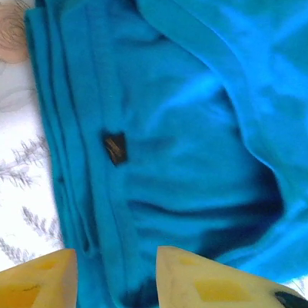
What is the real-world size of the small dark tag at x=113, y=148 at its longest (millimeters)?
That's around 16 mm.
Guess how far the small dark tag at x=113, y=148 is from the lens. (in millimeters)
I'd estimate 157 mm.
